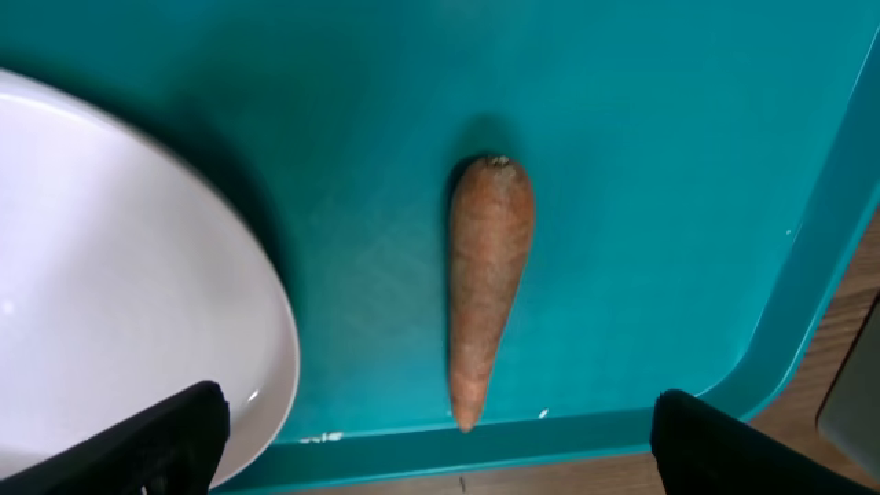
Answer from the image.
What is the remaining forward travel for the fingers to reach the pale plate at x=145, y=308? 66 millimetres
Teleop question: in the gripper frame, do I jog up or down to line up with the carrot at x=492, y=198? up
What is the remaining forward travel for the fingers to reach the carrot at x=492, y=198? 61 millimetres
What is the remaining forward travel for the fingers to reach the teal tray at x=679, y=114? 92 millimetres
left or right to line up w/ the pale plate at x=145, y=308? left
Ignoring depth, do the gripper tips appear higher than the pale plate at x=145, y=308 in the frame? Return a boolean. false
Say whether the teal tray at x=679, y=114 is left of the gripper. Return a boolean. false
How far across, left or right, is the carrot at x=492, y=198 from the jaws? right: 16 millimetres
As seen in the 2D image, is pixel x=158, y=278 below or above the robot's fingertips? above
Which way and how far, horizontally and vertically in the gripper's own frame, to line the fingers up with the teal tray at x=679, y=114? right: 85 millimetres / up: 46 millimetres
